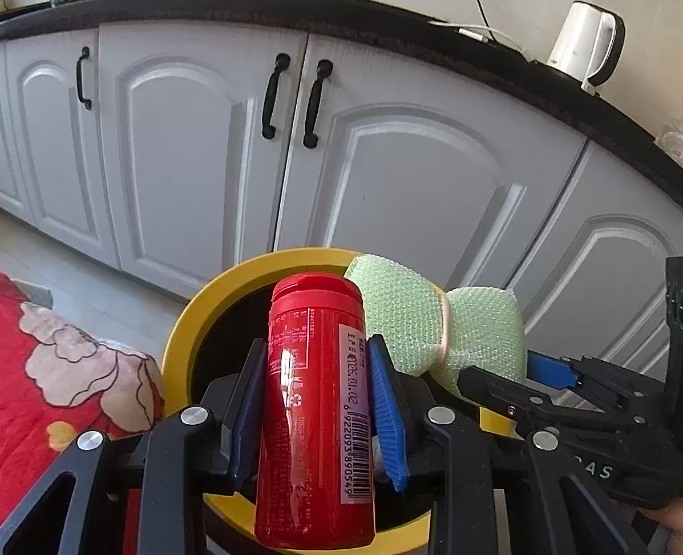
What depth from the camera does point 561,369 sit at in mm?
187

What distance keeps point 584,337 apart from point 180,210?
798 millimetres

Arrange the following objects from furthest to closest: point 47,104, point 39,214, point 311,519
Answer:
point 39,214 → point 47,104 → point 311,519

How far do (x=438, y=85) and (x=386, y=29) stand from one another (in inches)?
3.63

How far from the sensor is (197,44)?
0.39m

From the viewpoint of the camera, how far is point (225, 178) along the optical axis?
1.713 ft

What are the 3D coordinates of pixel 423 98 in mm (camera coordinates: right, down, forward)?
(104, -217, 384)

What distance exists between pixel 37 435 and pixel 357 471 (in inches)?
5.66

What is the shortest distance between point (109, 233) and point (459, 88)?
75.5 centimetres

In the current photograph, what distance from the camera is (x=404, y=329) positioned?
7.01 inches

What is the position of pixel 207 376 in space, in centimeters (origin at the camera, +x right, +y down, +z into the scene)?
(-10.2, 7.7, 25.0)

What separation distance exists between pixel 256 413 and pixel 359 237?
0.46 metres

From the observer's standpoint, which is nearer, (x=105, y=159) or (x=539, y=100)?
(x=539, y=100)

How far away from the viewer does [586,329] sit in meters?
0.54

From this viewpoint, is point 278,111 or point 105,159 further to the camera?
point 105,159

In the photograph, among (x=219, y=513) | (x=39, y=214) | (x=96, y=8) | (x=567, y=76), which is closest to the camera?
(x=219, y=513)

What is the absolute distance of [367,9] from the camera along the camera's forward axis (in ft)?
1.02

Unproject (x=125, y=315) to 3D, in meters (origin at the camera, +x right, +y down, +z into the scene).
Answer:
(-0.541, 0.100, 0.764)

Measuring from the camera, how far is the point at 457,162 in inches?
16.77

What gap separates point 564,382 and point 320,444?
18.2 cm

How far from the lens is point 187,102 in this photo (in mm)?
447

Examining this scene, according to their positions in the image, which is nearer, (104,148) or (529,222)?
(529,222)

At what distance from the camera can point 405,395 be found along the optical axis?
8.7cm
